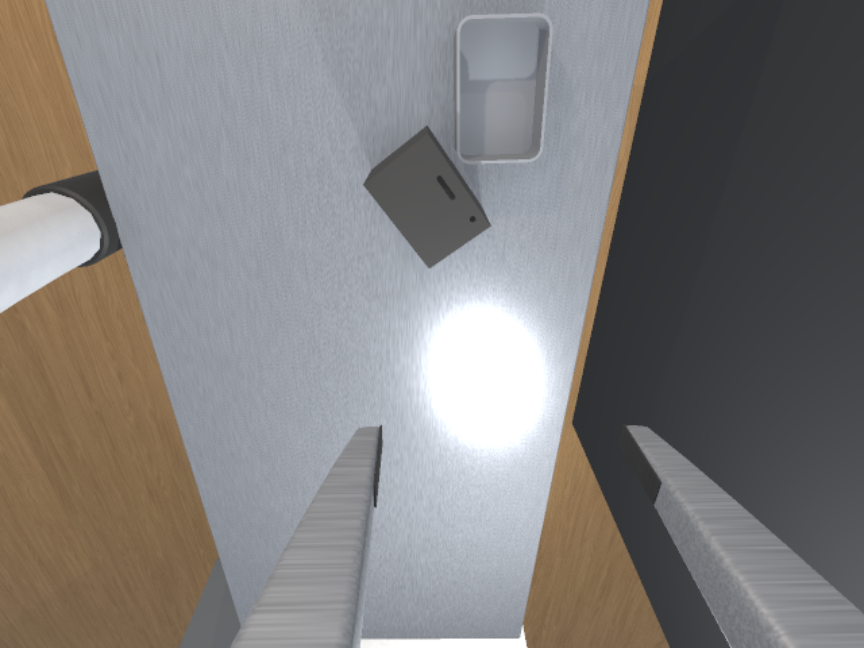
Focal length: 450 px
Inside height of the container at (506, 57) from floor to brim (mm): 39
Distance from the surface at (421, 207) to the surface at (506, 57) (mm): 168
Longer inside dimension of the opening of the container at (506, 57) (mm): 115
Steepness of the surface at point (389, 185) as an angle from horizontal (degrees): 0
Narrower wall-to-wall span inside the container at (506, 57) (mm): 78
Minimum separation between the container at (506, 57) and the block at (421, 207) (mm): 9
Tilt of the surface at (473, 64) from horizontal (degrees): 0
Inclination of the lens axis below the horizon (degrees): 62
